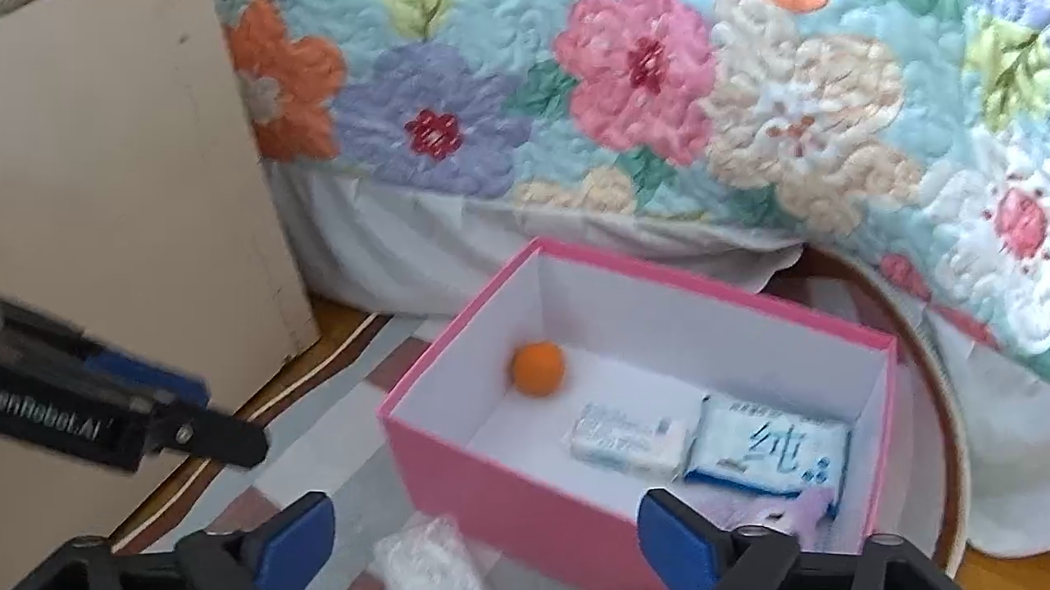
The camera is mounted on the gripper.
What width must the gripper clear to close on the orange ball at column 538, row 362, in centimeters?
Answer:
I'd estimate 4.3cm.
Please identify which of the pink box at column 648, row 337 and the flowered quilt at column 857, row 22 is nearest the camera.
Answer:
That would be the flowered quilt.
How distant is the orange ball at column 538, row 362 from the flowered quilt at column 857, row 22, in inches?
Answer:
I get 13.3in.
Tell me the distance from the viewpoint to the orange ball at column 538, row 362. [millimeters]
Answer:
Approximately 482mm.
